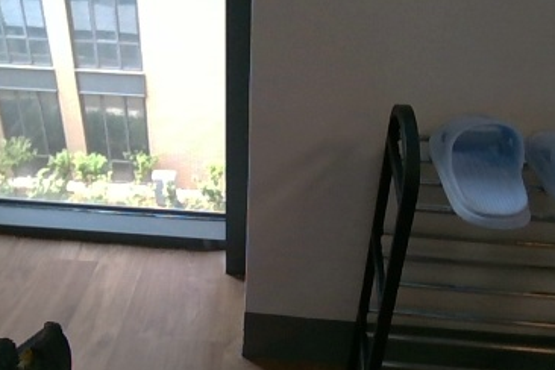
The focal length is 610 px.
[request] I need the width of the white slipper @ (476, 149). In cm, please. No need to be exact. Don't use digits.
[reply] Nine centimetres.
